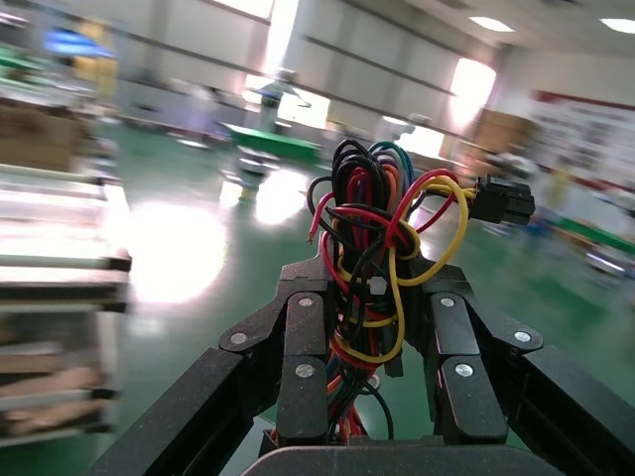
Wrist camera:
The spot at (191, 270) appears at a camera distance of 9.0 ft.
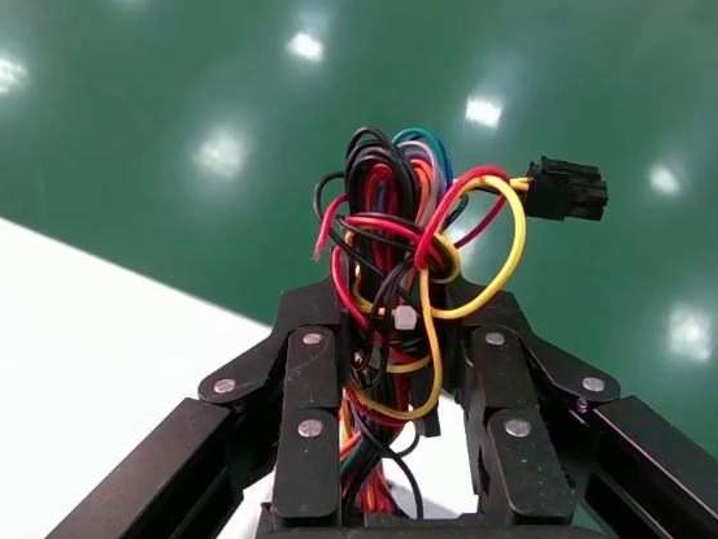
The spot at (632, 272) appears at a camera distance of 1.4 ft.
